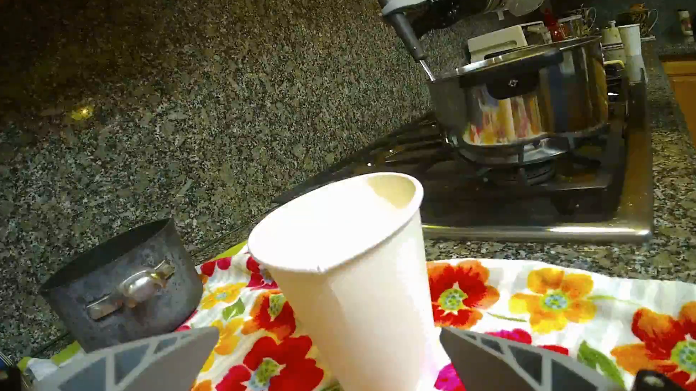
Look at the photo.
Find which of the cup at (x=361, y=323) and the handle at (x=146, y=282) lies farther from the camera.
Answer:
The handle.
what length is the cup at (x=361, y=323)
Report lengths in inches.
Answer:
4.1in.
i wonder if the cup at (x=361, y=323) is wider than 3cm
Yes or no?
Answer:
Yes.
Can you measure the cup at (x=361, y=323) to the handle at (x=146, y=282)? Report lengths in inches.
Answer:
9.5in.
